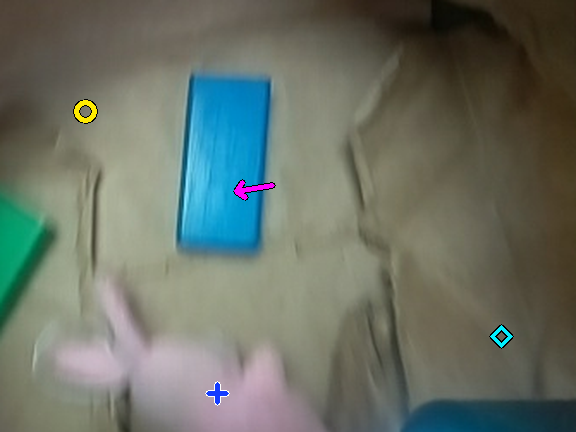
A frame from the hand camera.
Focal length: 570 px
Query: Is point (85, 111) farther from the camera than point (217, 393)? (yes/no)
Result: yes
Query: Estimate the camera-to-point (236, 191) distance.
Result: Approximately 204 millimetres.
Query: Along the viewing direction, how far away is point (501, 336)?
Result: 230 millimetres from the camera.
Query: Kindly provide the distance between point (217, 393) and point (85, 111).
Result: The distance is about 115 millimetres.
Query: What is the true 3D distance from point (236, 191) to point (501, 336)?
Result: Around 115 millimetres, point to point.
